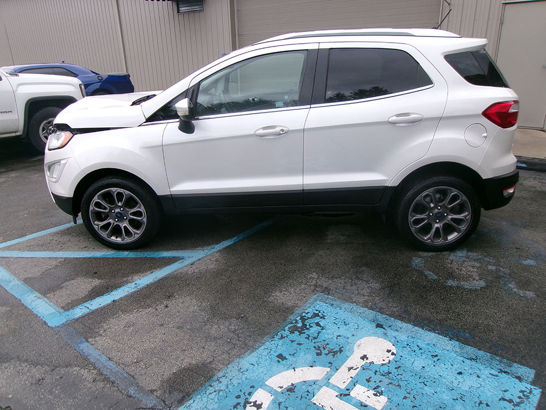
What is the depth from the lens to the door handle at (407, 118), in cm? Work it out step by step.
Edges: (387, 120), (423, 117)
Physical size across the view ≈ 25.6 cm
Apparent size = √((423 - 387)² + (120 - 117)²) = 36 px
Focal length ≈ 430 px
Depth = focal length · physical size / apparent size = 430 · 25.6 / 36 = 305.8 cm
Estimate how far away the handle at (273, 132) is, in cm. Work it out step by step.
Edges: (254, 132), (289, 129)
Physical size across the view ≈ 25.2 cm
Apparent size = √((289 - 254)² + (132 - 129)²) = 35 px
Depth = focal length · physical size / apparent size = 430 · 25.2 / 35 = 309.6 cm
